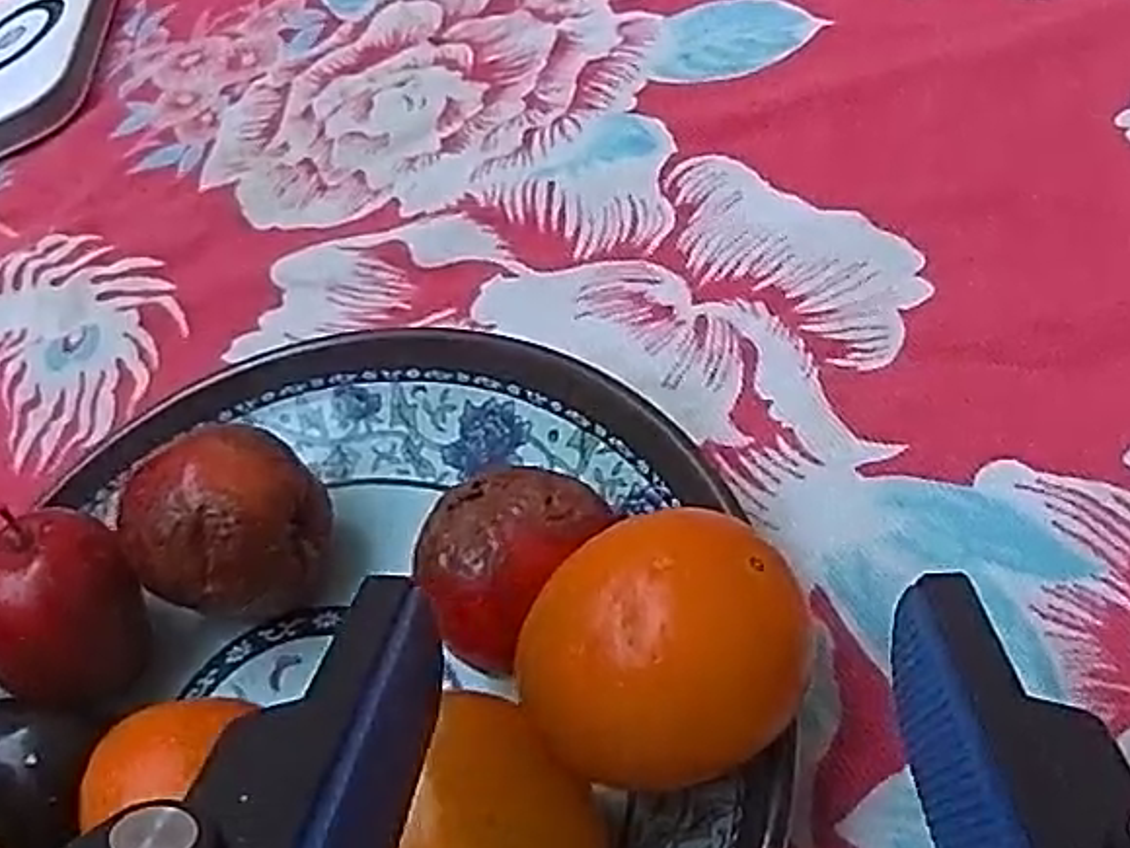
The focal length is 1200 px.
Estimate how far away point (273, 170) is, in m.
0.271
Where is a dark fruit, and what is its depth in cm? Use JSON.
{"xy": [221, 521], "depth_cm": 16.3}
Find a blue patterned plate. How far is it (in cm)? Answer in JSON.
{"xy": [394, 416], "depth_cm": 19.8}
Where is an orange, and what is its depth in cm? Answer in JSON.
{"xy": [665, 654], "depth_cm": 12.2}
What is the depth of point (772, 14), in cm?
26.7
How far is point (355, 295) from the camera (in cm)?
23.5
